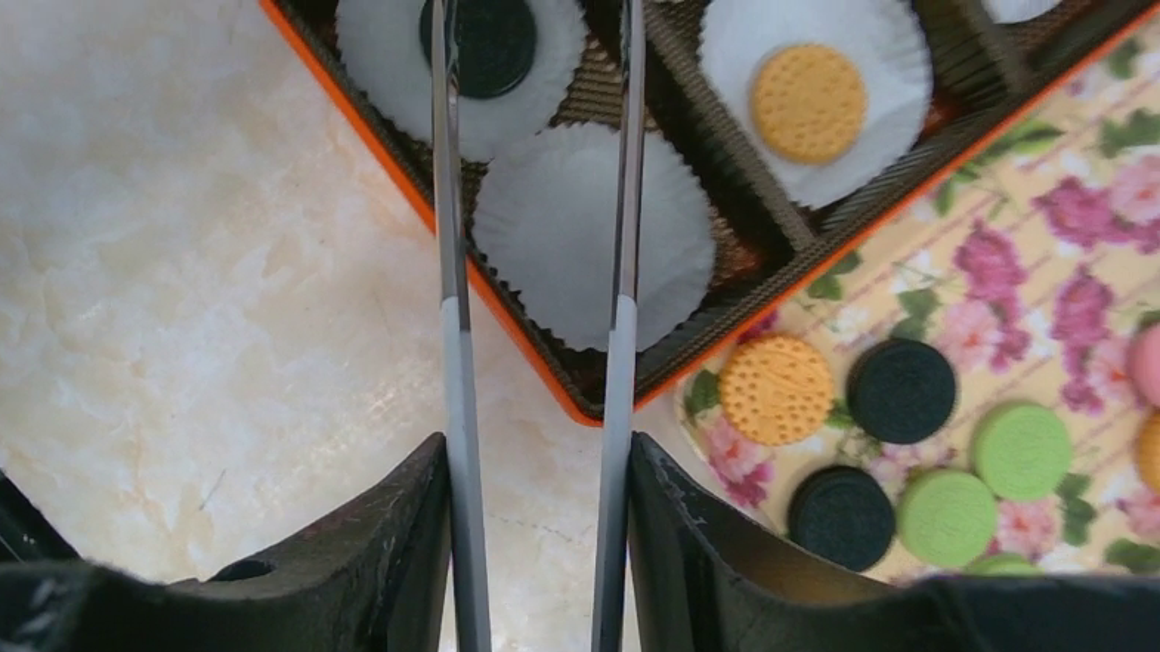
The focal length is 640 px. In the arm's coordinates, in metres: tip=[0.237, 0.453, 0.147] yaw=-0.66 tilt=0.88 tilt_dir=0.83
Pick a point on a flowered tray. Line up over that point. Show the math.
Flowered tray: at (1023, 272)
Where the gripper would land: (522, 408)
Offset right in the picture ≈ 0.224 m
Offset up in the picture ≈ 0.060 m
Picture right, in the arm's axes = (cos(yaw), sin(yaw)) = (cos(-0.66), sin(-0.66)) = (0.790, -0.613)
Picture up, in the arm's axes = (-sin(yaw), cos(yaw)) = (0.613, 0.790)
Move = offset right × picture right + offset up × picture up = 0.224 × (0.790, -0.613) + 0.060 × (0.613, 0.790) = (0.214, -0.090) m
Goal = tip + move = (0.237, 0.453) + (0.214, -0.090) = (0.451, 0.363) m
Distance to move = √(0.214² + (-0.090)²) = 0.232 m
Lined up already (within 0.02 m)? 0.232 ≥ 0.02, so no
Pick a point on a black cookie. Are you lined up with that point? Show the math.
Black cookie: at (902, 380)
Where the gripper would land: (522, 408)
Offset right in the picture ≈ 0.161 m
Offset up in the picture ≈ 0.012 m
Picture right, in the arm's axes = (cos(yaw), sin(yaw)) = (cos(-0.66), sin(-0.66)) = (0.790, -0.613)
Picture up, in the arm's axes = (-sin(yaw), cos(yaw)) = (0.613, 0.790)
Move = offset right × picture right + offset up × picture up = 0.161 × (0.790, -0.613) + 0.012 × (0.613, 0.790) = (0.135, -0.089) m
Goal = tip + move = (0.237, 0.453) + (0.135, -0.089) = (0.372, 0.364) m
Distance to move = √(0.135² + (-0.089)²) = 0.162 m
Lined up (within 0.02 m)? 0.162 ≥ 0.02, so no
